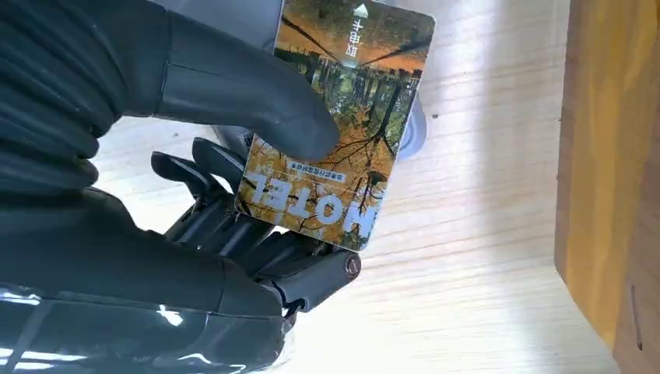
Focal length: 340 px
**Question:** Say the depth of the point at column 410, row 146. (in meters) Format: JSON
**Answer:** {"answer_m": 0.157}

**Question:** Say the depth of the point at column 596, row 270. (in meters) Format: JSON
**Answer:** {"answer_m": 0.156}

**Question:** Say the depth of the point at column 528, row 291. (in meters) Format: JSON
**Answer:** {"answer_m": 0.213}

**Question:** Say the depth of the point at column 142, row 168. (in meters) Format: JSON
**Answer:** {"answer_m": 0.199}

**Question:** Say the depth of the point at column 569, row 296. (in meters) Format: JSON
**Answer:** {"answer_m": 0.212}

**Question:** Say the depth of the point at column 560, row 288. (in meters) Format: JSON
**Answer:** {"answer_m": 0.211}

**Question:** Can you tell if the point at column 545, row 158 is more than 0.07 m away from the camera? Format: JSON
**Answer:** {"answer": true}

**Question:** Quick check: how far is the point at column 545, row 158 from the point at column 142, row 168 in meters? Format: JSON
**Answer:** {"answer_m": 0.224}

